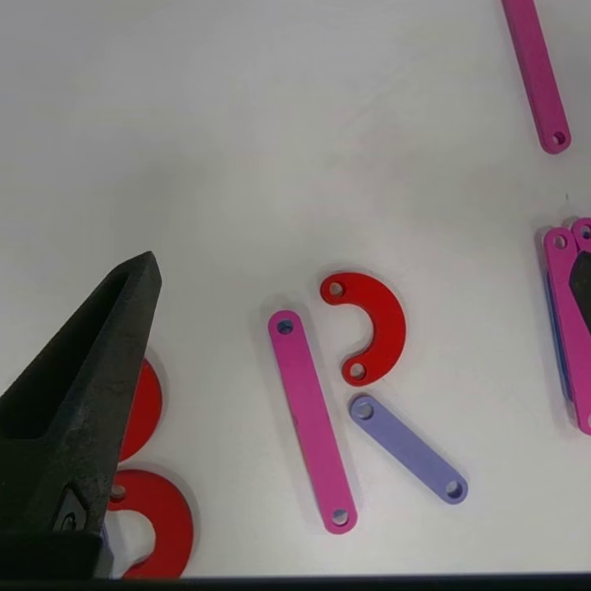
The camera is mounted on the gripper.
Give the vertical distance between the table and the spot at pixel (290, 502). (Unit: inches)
0.0
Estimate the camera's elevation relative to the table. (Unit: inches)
12.5
